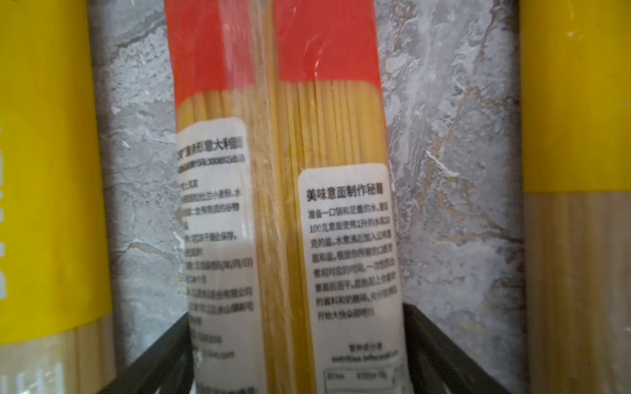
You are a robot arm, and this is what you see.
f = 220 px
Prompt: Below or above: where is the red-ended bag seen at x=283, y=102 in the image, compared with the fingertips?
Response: above

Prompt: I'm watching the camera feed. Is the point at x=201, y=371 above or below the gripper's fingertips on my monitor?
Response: below

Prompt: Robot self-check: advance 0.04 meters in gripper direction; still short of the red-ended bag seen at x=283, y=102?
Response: no

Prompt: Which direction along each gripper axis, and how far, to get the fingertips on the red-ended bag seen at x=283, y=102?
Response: left: 0.004 meters; up: 0.080 meters; forward: 0.015 meters

